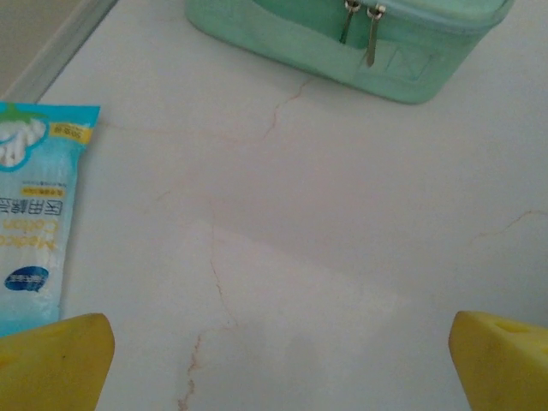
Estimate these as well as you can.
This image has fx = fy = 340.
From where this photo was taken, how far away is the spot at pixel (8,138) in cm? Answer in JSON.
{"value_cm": 24.1}

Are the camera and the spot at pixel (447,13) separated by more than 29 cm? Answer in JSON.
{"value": false}

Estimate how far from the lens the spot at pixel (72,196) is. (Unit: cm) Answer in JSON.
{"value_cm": 23.3}

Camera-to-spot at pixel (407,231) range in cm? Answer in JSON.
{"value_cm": 25.3}

